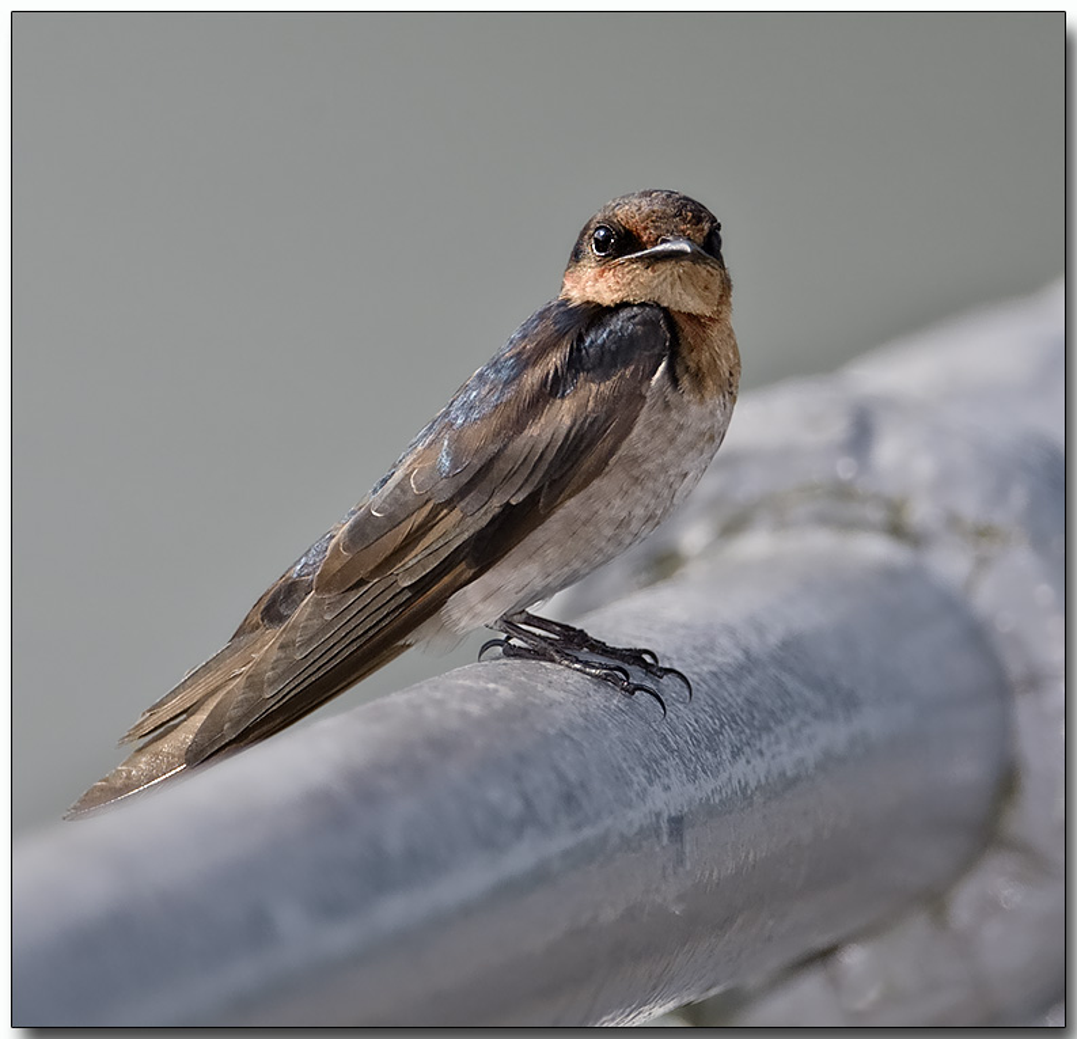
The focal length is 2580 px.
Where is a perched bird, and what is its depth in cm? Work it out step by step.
Pixel: (493, 495)
Endpoints: (75, 810), (727, 283)
Apparent span = √((727 − 75)² + (810 − 283)²) = 838 px
True span ≈ 11.5 cm
Depth = focal length × true span / apparent span = 2580 × 11.5 / 838 = 35.4 cm
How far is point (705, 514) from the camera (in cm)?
35.3
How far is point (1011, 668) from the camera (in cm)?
31.6
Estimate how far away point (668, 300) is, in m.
0.362
